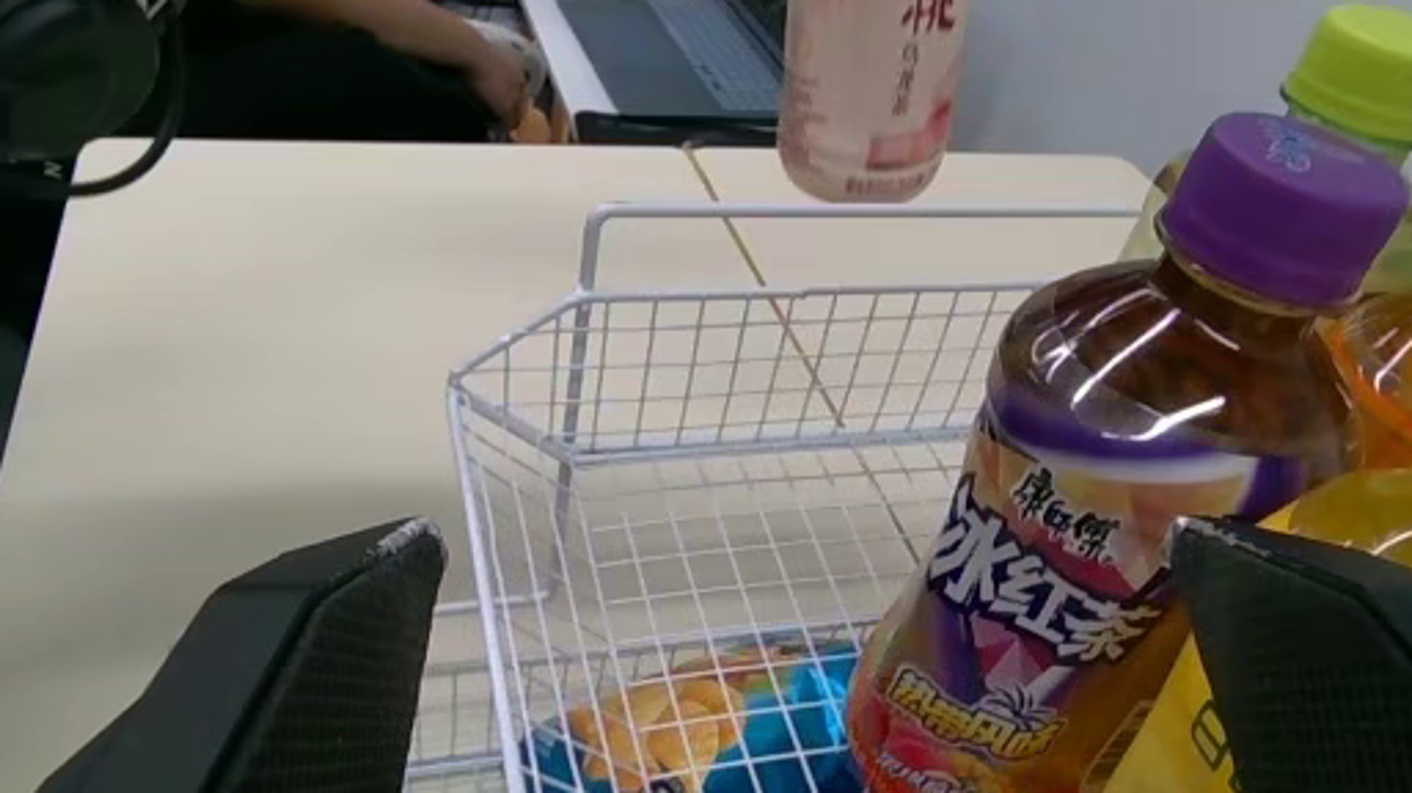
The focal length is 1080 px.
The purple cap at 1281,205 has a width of 3 cm.
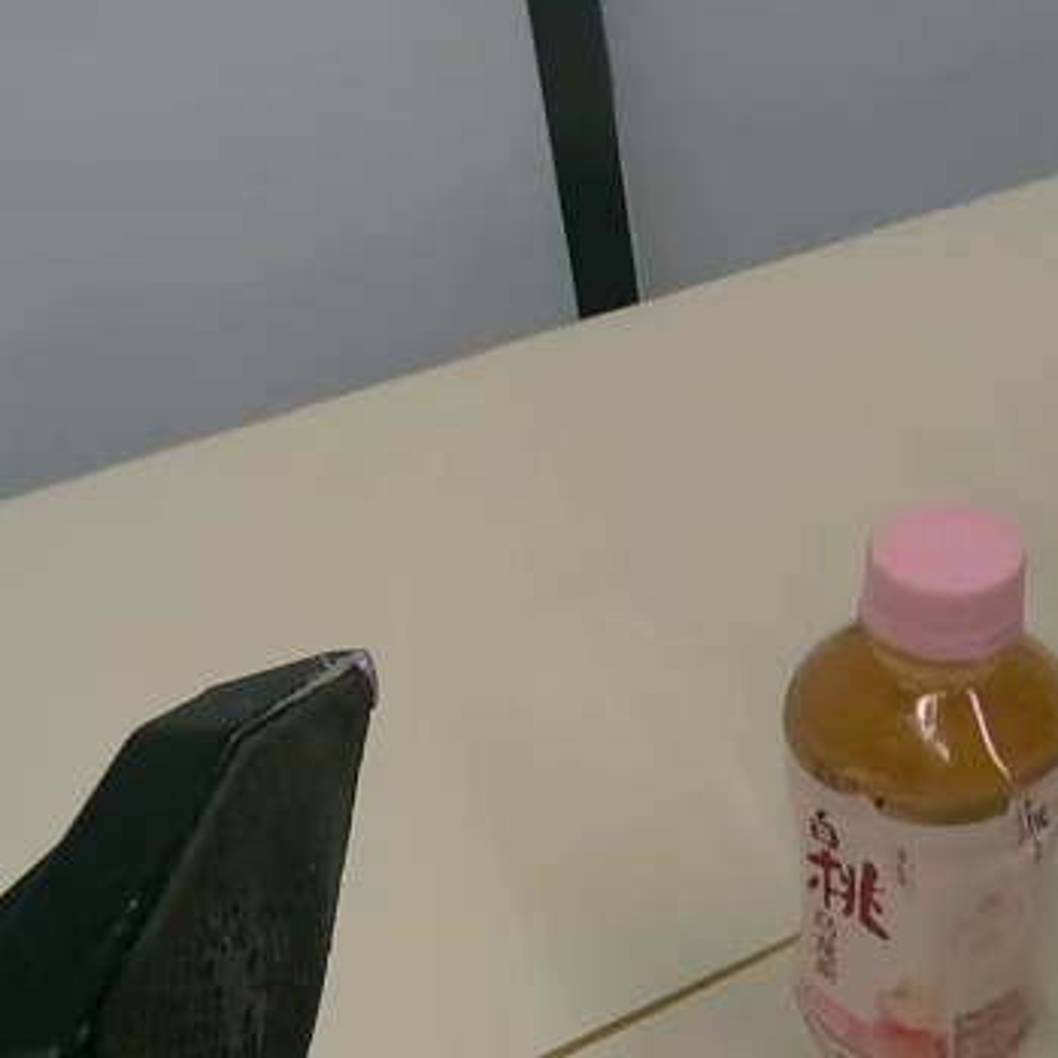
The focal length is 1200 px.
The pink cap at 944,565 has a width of 3 cm.
